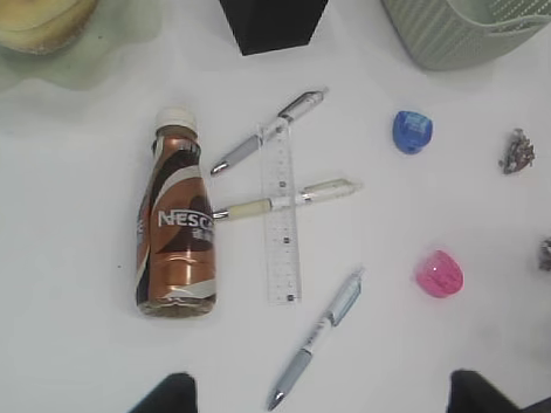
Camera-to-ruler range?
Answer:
Roughly 49.2 centimeters.
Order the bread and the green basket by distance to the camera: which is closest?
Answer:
The bread.
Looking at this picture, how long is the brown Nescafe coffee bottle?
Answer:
Roughly 16.5 centimeters.
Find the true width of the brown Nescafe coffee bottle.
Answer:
Roughly 5.1 centimeters.
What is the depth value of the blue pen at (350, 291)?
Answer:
Roughly 49.4 centimeters.
